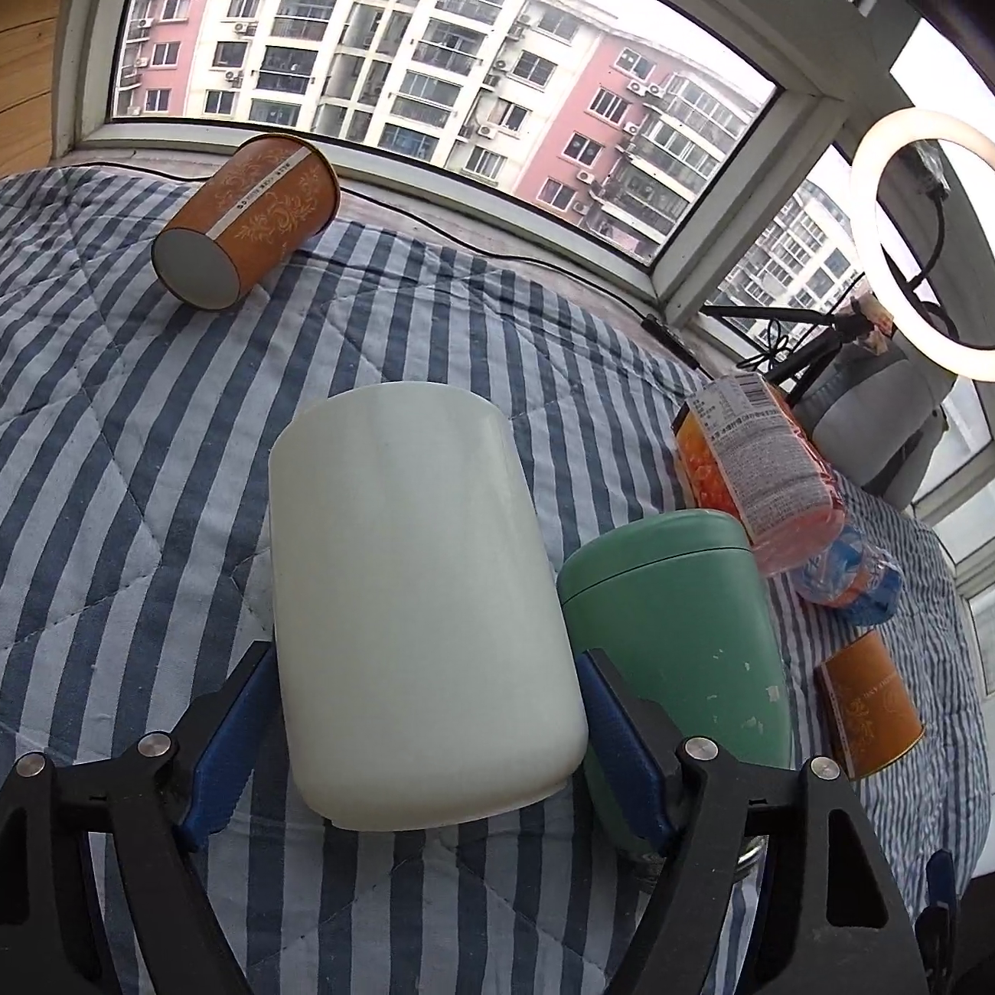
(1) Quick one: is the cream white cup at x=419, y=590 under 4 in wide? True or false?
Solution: True
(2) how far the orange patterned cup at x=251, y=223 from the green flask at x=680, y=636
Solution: Approximately 8.2 in
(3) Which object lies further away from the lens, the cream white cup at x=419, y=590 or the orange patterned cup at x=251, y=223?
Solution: The orange patterned cup
